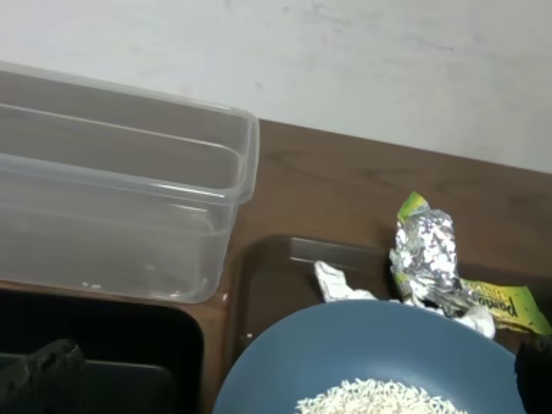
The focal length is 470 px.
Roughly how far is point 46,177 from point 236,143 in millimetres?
153

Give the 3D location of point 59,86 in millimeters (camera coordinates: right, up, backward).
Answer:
(-163, 91, -358)

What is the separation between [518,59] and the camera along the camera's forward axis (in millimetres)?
577

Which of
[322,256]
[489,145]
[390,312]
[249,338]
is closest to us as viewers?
[390,312]

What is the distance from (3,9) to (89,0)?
0.099m

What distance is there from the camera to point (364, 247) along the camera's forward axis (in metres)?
0.394

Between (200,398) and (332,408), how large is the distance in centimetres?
8.1

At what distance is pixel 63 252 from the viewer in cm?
29.5

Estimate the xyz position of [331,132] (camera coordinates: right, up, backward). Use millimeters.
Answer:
(75, 100, -628)

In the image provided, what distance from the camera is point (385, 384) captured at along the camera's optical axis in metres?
0.288

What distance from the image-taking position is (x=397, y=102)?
1.984ft

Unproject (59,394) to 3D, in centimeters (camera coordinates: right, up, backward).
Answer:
(-4.2, -3.7, -9.3)

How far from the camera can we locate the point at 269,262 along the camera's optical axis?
378 millimetres

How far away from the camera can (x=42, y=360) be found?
0.290 feet

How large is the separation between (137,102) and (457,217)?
13.88 inches

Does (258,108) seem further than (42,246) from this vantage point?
Yes

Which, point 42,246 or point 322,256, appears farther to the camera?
point 322,256

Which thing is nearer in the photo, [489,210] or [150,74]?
[489,210]

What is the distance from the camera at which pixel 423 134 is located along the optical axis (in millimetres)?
629

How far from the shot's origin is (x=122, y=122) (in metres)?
0.372

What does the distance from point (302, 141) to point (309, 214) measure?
0.163 meters

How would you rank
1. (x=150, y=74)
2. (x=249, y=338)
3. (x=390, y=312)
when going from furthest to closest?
(x=150, y=74) → (x=249, y=338) → (x=390, y=312)

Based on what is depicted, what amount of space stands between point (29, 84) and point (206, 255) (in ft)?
0.641
